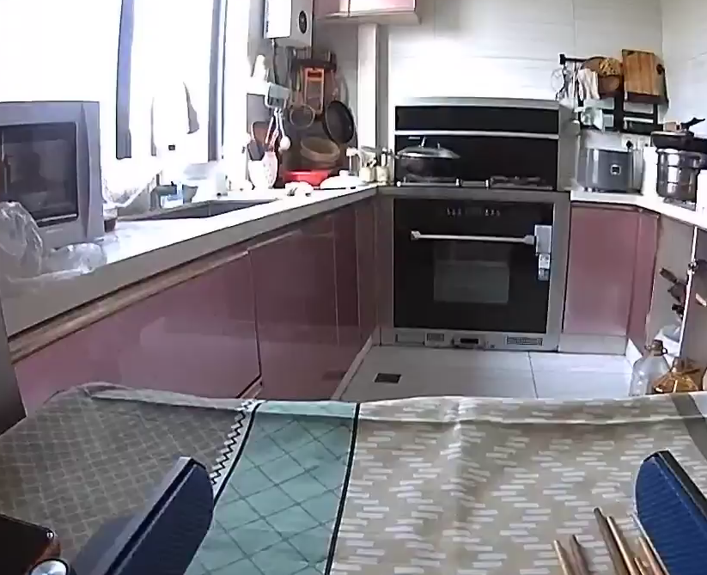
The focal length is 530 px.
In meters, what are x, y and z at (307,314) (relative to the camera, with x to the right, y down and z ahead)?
(-0.143, 0.081, 1.624)

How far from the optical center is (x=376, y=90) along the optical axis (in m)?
2.87

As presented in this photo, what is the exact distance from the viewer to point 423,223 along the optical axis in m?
2.48

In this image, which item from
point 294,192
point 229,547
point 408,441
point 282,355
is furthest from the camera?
point 294,192

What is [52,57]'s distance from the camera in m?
1.27

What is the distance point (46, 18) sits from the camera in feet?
3.95

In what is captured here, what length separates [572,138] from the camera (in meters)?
2.67

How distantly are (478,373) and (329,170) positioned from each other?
1268 millimetres

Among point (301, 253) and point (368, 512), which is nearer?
point (368, 512)

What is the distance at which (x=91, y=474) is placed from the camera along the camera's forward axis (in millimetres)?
342

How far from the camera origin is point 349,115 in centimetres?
294.5

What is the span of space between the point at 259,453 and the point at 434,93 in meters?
2.80

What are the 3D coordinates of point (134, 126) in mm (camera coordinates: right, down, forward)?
(-808, -581, 1751)

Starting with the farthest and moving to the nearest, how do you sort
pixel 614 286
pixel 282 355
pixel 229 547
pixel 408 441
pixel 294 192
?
pixel 614 286 > pixel 294 192 > pixel 282 355 > pixel 408 441 > pixel 229 547

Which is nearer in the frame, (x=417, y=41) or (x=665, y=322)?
(x=665, y=322)

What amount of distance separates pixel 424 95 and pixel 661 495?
9.875 feet

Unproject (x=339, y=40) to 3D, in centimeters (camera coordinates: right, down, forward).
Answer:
(-11.2, -143.2, 285.3)

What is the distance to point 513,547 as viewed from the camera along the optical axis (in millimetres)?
271

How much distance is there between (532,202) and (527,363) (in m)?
0.76

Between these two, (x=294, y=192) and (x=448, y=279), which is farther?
(x=448, y=279)

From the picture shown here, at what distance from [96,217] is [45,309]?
1.085 feet

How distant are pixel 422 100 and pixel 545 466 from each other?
8.890 feet

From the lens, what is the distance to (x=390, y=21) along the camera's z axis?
270.9 cm
